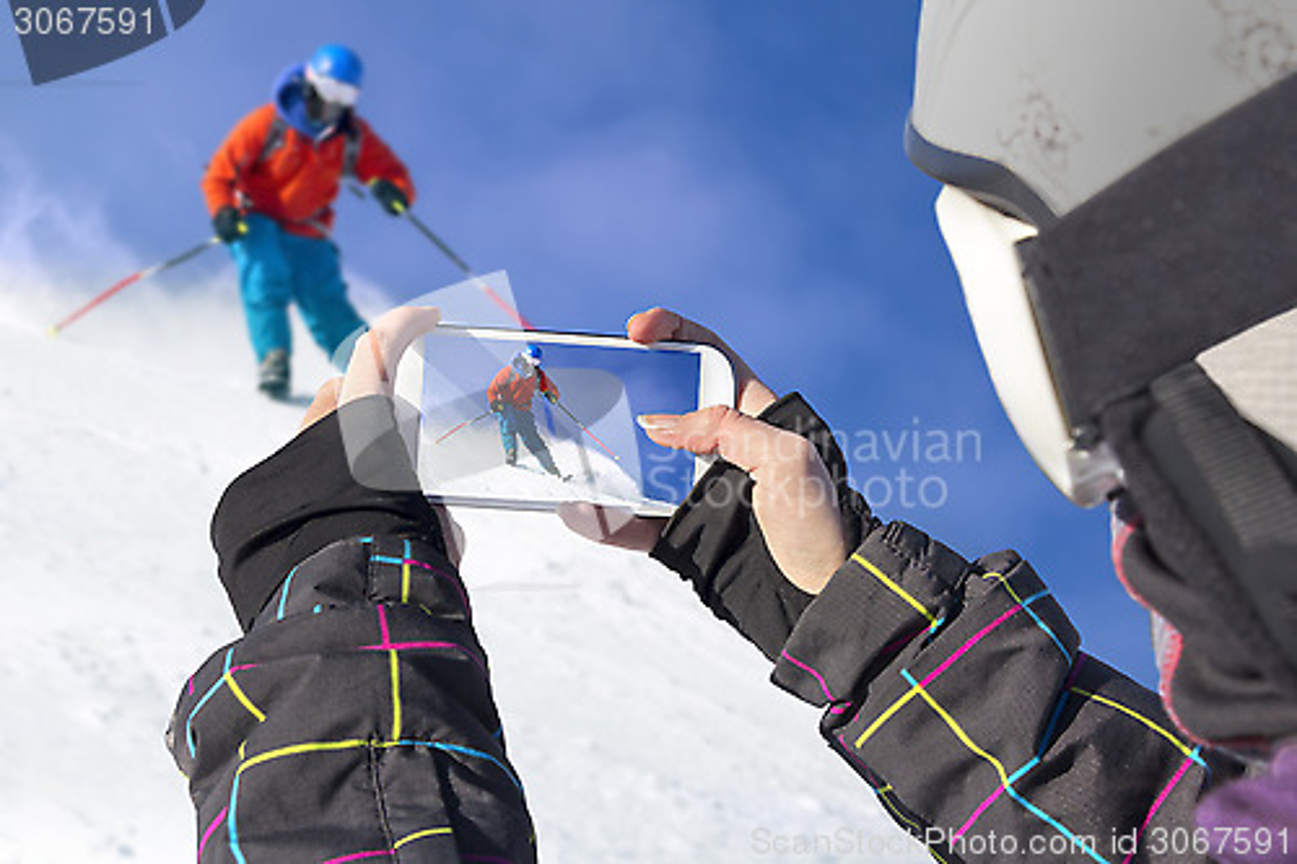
pixel column 948, row 136 depth (from camera)	0.471m
farther item, pixel column 252, row 585 vs the smartphone	the smartphone
depth to the jacket cuff located at column 740, row 543	0.645m
pixel column 1108, row 367 camera range	0.409m
pixel column 1046, row 86 z-depth	0.447m
straight-line distance the jacket cuff located at column 740, row 543 to the smartphone located at column 553, row 416	0.124m
distance between pixel column 1108, row 367 and pixel column 1046, row 86	0.084m
